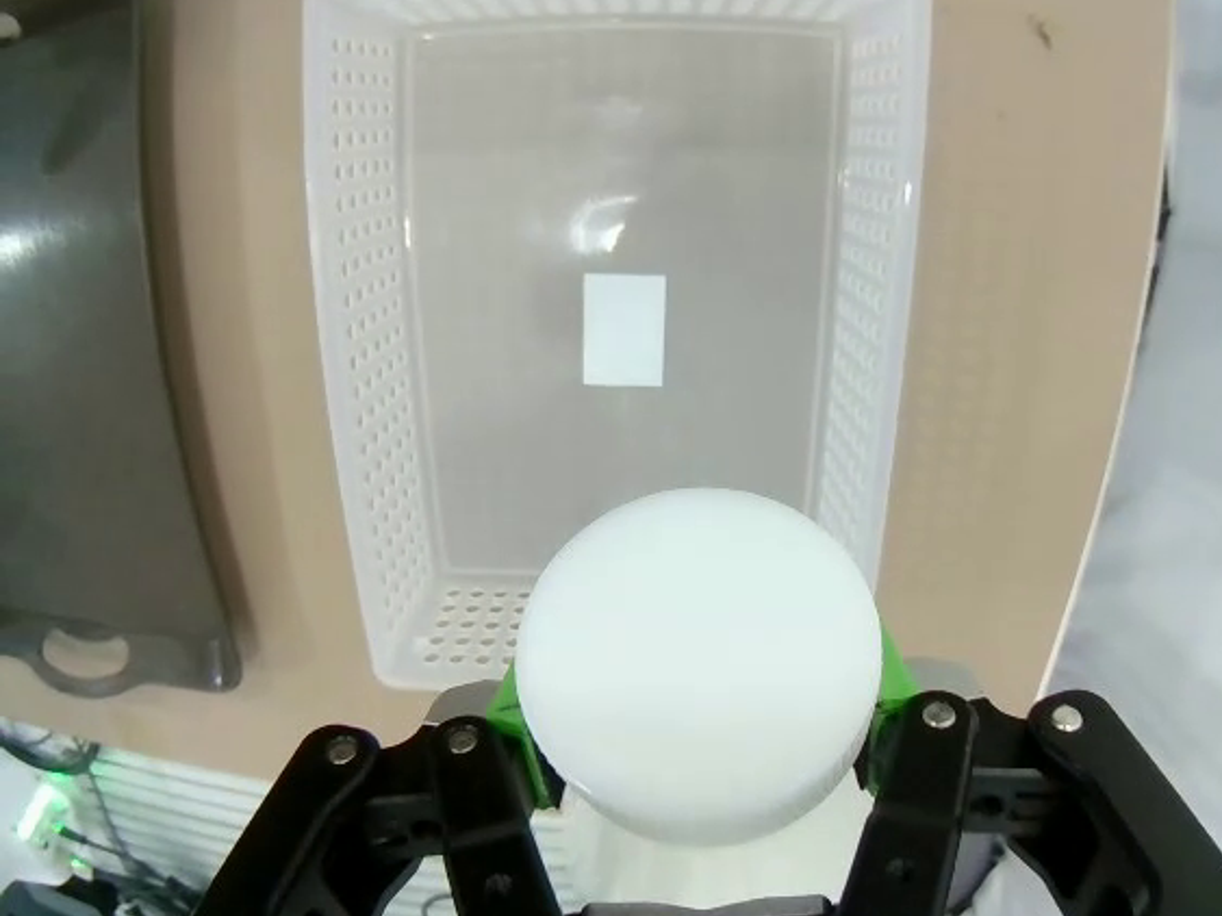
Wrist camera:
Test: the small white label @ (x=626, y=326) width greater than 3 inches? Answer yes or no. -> No
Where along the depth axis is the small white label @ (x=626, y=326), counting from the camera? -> It's about 34.0 centimetres away.
